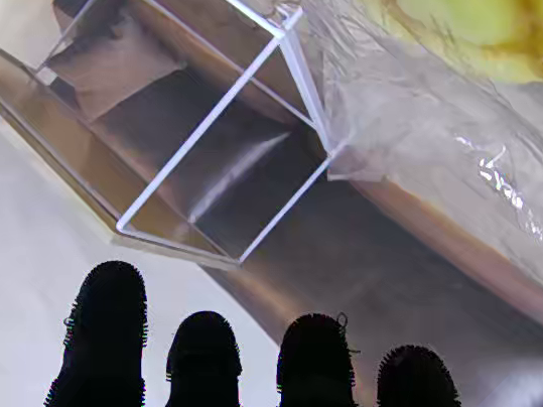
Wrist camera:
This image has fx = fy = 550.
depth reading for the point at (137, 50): 82.4 centimeters.
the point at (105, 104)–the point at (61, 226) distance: 19.6 centimeters.
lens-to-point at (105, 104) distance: 79.9 centimeters.
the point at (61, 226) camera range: 72.3 centimeters.
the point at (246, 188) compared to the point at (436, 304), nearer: The point at (436, 304).
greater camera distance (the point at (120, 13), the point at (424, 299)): The point at (120, 13).
